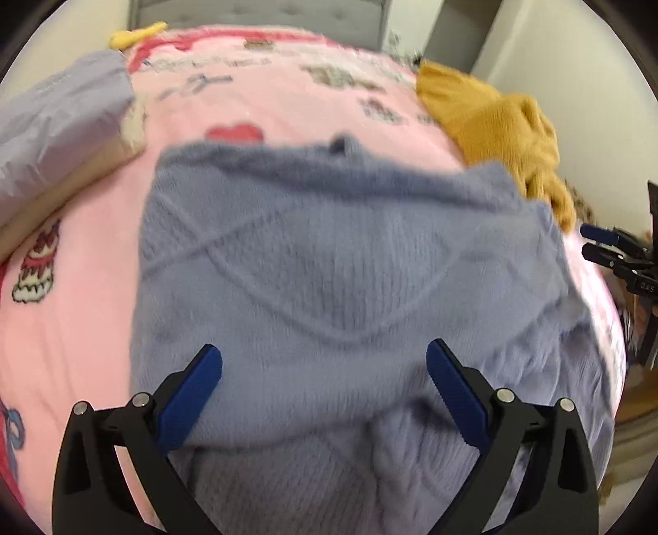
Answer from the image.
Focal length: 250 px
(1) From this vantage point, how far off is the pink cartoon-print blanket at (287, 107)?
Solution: Roughly 0.347 m
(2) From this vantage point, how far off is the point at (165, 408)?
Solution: Roughly 0.061 m
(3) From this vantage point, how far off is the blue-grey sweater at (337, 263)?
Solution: Roughly 0.140 m
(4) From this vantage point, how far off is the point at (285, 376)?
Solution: Roughly 0.113 m
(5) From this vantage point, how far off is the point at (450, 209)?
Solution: Roughly 0.184 m
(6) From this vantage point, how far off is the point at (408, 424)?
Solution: Roughly 0.111 m
